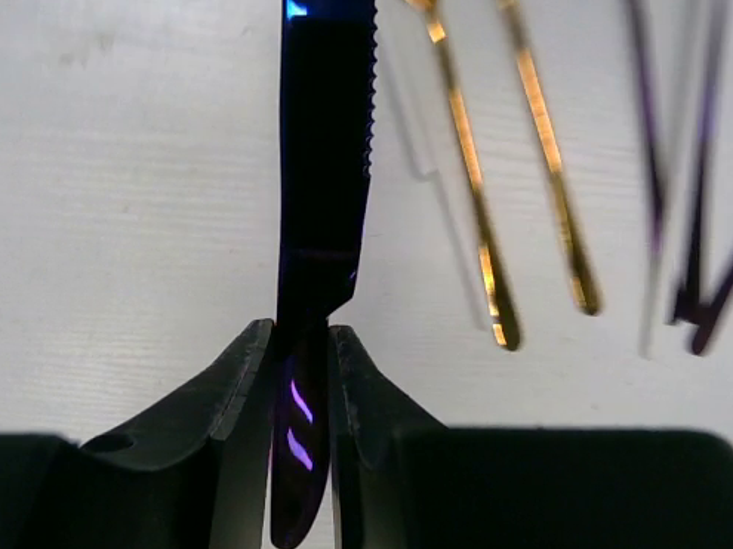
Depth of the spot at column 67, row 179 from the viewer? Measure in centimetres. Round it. 22 centimetres
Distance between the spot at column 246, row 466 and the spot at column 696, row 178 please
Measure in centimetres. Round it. 25 centimetres
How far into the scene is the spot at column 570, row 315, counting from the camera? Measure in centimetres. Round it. 27 centimetres
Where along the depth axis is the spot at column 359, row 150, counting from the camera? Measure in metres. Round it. 0.12 metres
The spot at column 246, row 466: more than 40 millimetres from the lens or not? Yes
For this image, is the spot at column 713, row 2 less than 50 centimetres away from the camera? Yes
